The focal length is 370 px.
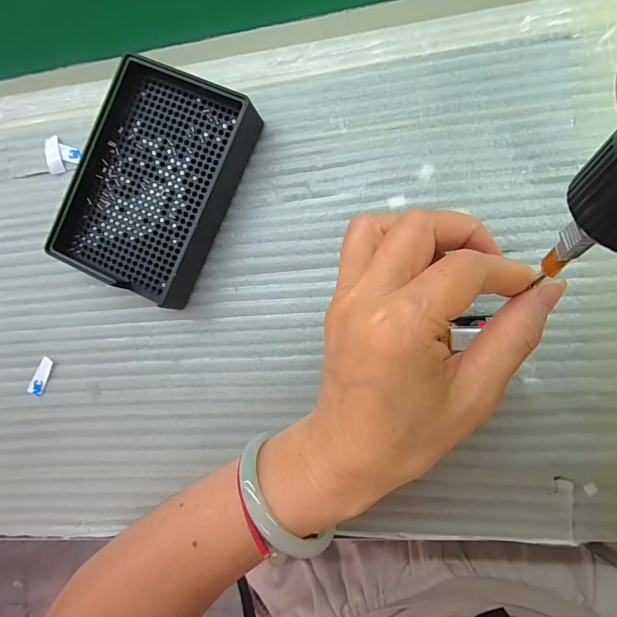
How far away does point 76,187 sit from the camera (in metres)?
0.23

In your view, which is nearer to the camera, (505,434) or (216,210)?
(505,434)

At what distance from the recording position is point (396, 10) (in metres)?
0.24

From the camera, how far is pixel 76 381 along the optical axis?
26.2 centimetres

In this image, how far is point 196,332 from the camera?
0.25m

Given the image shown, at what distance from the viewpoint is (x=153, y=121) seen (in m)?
0.24

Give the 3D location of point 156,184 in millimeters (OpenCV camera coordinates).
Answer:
(-98, -80, 237)

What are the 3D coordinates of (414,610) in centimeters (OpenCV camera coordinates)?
(8.3, 23.8, 29.2)

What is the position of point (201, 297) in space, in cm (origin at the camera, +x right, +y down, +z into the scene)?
(-7.2, -0.7, 24.9)

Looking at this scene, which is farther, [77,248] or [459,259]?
[77,248]

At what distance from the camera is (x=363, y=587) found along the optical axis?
0.31 m

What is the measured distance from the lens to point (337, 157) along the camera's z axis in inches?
9.22

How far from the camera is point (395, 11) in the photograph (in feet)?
0.78

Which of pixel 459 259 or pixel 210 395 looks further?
pixel 210 395

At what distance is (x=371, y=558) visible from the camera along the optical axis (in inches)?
12.74

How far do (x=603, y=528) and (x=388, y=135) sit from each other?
262 millimetres

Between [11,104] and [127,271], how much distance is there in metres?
0.17

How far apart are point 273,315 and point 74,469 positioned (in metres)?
0.18

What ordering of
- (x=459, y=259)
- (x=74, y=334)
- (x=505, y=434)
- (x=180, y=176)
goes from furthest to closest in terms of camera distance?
(x=74, y=334)
(x=180, y=176)
(x=505, y=434)
(x=459, y=259)

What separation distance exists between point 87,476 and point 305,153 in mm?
266

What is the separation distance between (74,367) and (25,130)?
0.18 m

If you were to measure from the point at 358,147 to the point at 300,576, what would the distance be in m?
0.38

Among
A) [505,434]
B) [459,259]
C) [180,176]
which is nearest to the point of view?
[459,259]
